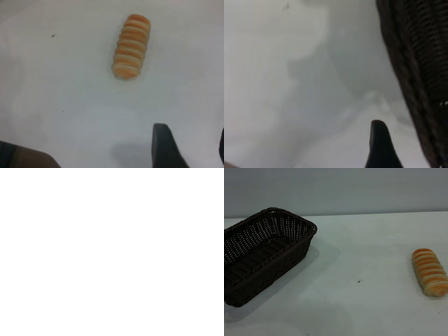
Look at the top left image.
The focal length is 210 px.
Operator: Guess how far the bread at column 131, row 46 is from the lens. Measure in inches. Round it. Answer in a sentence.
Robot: Relative to the camera, the bread at column 131, row 46 sits at a depth of 17 in.
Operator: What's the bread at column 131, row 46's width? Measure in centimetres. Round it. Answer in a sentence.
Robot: The bread at column 131, row 46 is roughly 6 cm across.
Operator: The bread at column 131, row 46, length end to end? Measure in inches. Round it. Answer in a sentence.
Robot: The longest side of the bread at column 131, row 46 is approximately 6 in.
